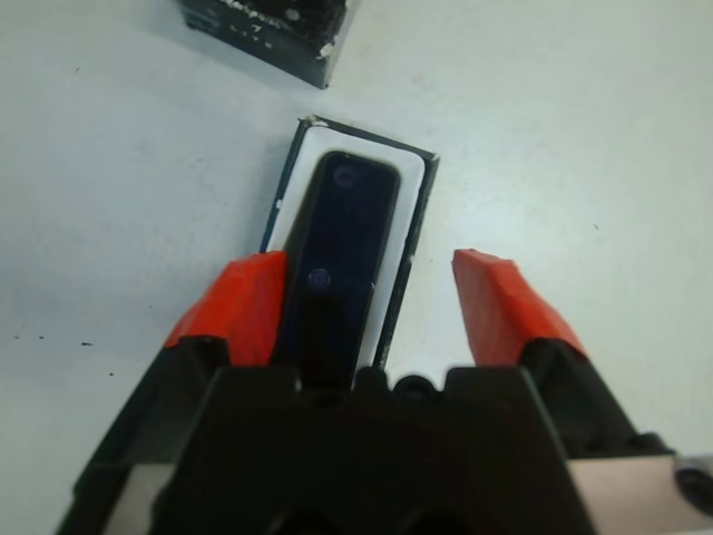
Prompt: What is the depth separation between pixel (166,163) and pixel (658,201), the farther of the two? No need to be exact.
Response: 37 mm

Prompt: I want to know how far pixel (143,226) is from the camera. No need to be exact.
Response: 122 mm

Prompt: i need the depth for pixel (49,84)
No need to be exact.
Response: 112 mm

